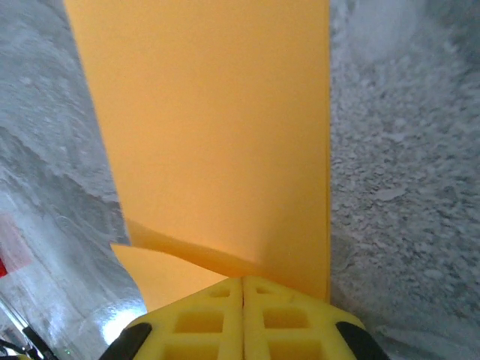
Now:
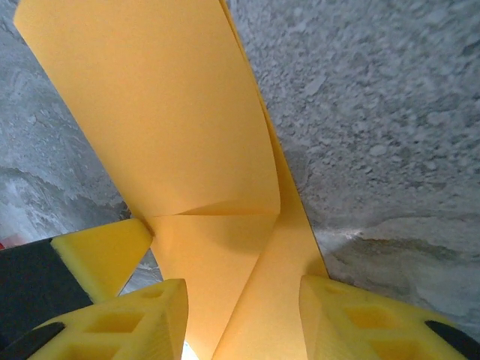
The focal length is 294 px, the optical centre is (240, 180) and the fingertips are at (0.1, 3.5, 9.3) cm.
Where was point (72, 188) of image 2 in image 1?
[59, 165]
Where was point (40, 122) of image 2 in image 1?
[38, 89]
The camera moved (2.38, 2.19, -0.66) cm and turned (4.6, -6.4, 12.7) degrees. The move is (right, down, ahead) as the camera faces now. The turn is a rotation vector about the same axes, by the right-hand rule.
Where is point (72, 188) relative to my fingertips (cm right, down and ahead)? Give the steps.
Match in image 1: (59, 165)
Lens distortion: small
With the camera's turn undone = (59, 165) rotated by (-4.6, 6.4, -12.7) degrees = (104, 223)
Parallax in y = 223 - 188 = 35 px
Pixels from centre = 223 - 180 = 43 px
Depth = (focal length * move down - pixels from centre * move ahead) / parallax = (294 * 2.19 - 43 * (-0.66)) / 35 = (643.86 - (-28.38)) / 35 = 672.24 / 35 = 19.2 cm
Right of the camera = (x - centre x) * depth / focal length = (72 - 240) * 19.2 / 294 = -11.0 cm
Down from the camera = (y - centre y) * depth / focal length = (188 - 180) * 19.2 / 294 = 0.5 cm
Offset = (right, down, depth) - fingertips = (-11.0, 0.5, 19.2) - (0.1, 3.5, 9.3) = (-11.1, -3.0, 9.9) cm
Would the fingertips close on that exact spot? no
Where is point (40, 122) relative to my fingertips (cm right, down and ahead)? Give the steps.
Match in image 1: (38, 89)
Lens distortion: small
With the camera's turn undone = (38, 89) rotated by (-4.6, 6.4, -12.7) degrees = (74, 158)
Parallax in y = 158 - 122 = 36 px
Pixels from centre = 158 - 180 = -22 px
Depth = (focal length * move down - pixels from centre * move ahead) / parallax = (294 * 2.19 - (-22) * (-0.66)) / 36 = (643.86 - 14.52) / 36 = 629.34 / 36 = 17.5 cm
Right of the camera: about -12.1 cm
Down from the camera: about -3.5 cm
Offset = (right, down, depth) - fingertips = (-12.1, -3.5, 17.5) - (0.1, 3.5, 9.3) = (-12.2, -7.0, 8.2) cm
Would the fingertips close on that exact spot? no
